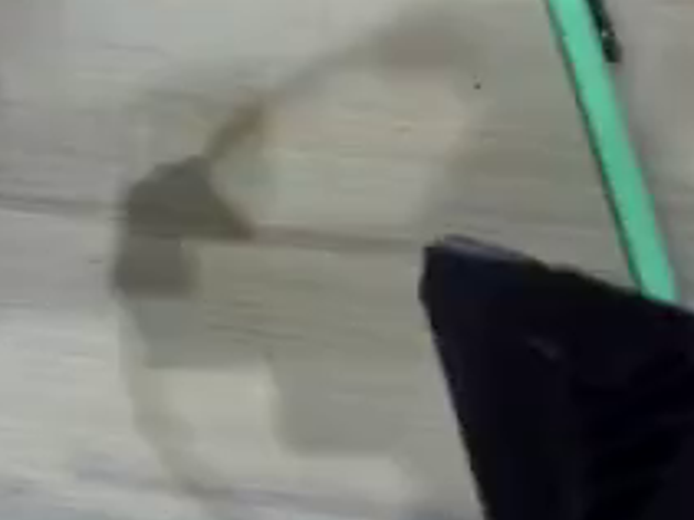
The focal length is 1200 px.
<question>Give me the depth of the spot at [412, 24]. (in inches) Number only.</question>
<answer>15.6</answer>
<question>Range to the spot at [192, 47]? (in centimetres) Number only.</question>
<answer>39.4</answer>
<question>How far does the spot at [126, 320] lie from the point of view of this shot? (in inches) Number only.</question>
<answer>15.9</answer>
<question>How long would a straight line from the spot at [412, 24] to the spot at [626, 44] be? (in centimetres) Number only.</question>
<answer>6.7</answer>
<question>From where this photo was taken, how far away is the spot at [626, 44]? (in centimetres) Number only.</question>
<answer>39.8</answer>
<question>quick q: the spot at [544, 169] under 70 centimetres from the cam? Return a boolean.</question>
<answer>true</answer>
